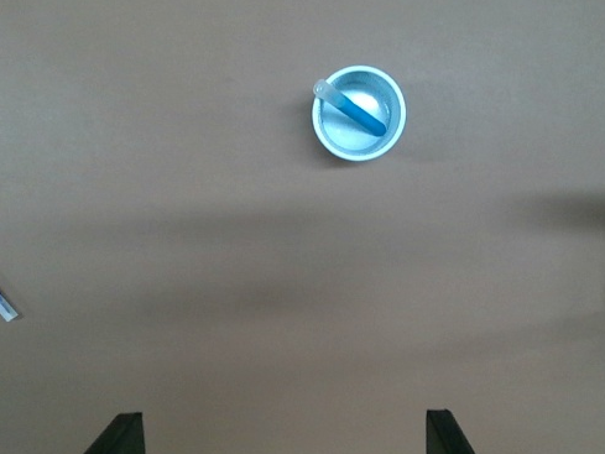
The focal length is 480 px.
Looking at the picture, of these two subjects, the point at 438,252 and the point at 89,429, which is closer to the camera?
the point at 438,252

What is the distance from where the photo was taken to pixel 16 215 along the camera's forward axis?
615 millimetres

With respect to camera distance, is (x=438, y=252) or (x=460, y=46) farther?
(x=438, y=252)

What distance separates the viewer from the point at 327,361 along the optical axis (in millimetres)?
614

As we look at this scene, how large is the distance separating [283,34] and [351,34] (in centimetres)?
7.7

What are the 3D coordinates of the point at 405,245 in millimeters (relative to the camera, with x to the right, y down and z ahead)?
(125, 23, 579)

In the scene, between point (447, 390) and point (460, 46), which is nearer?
point (460, 46)

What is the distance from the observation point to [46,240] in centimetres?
61.7

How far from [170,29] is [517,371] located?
0.594m

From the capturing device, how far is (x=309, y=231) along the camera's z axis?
1.924ft

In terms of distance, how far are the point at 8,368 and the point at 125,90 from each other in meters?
0.411

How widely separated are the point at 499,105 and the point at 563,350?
0.315 m

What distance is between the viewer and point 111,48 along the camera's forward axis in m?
0.569

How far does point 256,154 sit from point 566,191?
367 millimetres

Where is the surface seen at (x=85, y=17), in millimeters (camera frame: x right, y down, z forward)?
(-250, -241, 565)

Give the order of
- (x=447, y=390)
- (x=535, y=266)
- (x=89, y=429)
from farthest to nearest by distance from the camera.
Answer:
1. (x=89, y=429)
2. (x=447, y=390)
3. (x=535, y=266)

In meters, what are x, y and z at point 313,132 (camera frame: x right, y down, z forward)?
(0.013, -0.110, 0.566)

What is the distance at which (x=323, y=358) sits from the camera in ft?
2.013

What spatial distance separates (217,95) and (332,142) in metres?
0.152

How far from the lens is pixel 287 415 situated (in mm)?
632

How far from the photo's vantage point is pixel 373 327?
0.600 m

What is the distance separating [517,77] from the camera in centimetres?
53.5

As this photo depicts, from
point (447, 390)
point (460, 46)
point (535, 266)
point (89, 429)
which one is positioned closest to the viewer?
point (460, 46)
